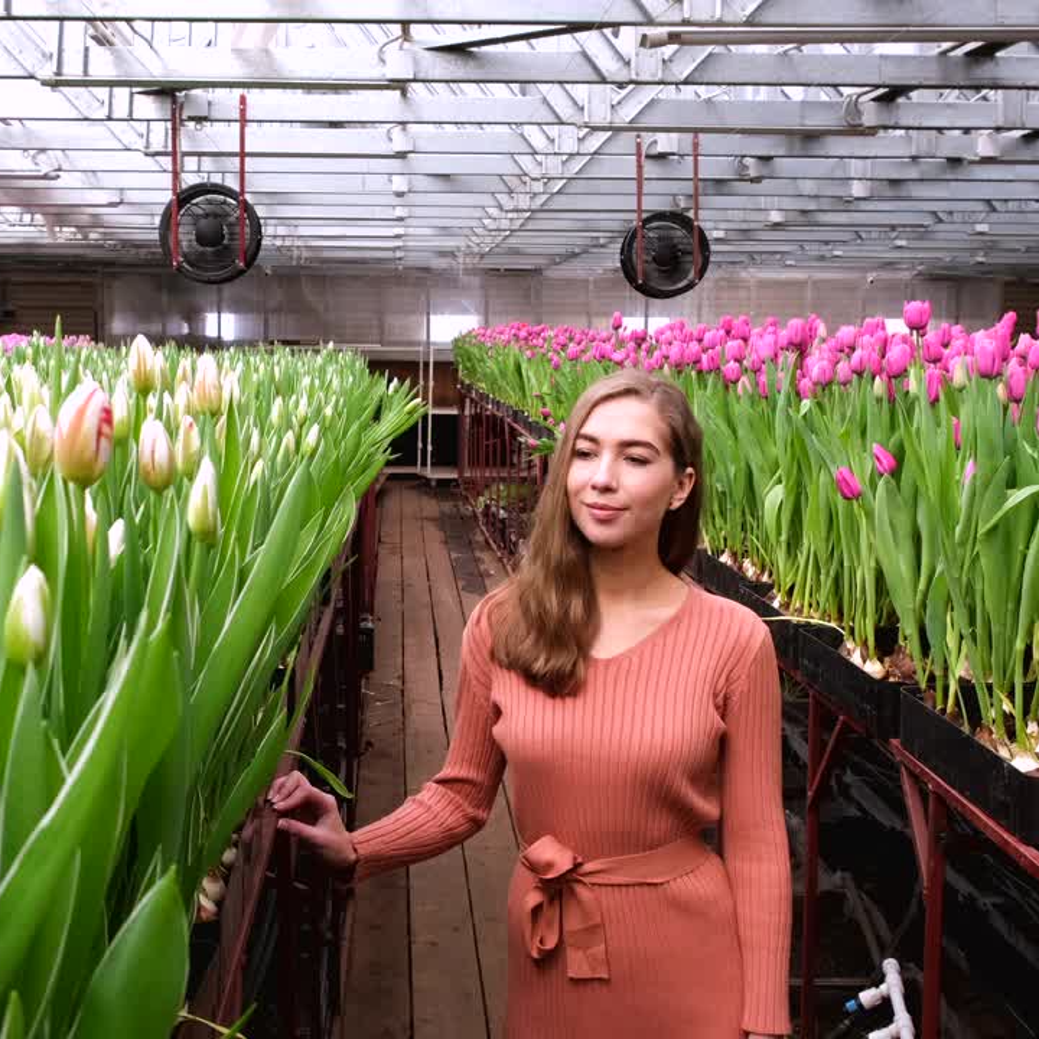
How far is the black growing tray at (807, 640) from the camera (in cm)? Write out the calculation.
Opposite edges: (696, 560), (899, 722)
Physical span: about 37.6 cm
Span in pixels = sqrt((899 - 696)^2 + (722 - 560)^2) = 260 px
Focal length: about 1640 px
Distance = focal length * physical span / span in pixels = 1640 * 37.6 / 260 = 237.2 cm
